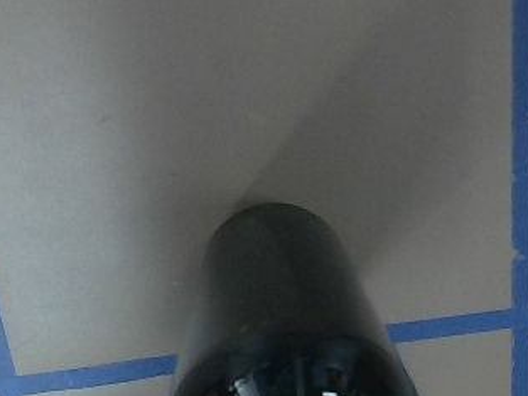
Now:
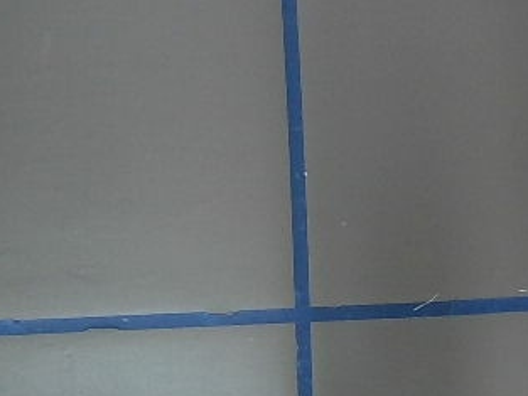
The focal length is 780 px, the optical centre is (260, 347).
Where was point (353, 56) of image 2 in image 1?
out of view
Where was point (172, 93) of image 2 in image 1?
out of view
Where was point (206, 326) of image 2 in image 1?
out of view
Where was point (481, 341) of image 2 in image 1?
out of view
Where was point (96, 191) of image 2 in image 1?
out of view
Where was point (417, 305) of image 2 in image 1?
out of view
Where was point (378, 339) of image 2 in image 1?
out of view
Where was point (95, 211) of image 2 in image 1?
out of view
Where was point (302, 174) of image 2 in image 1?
out of view
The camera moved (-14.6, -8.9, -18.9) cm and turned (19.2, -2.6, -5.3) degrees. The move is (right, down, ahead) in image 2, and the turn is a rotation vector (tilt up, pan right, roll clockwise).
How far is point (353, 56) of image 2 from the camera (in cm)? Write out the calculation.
Match in image 1: out of view, so can't triangulate
Depth: about 50.7 cm
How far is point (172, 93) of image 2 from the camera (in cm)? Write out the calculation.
Match in image 1: out of view, so can't triangulate
Depth: about 51.0 cm
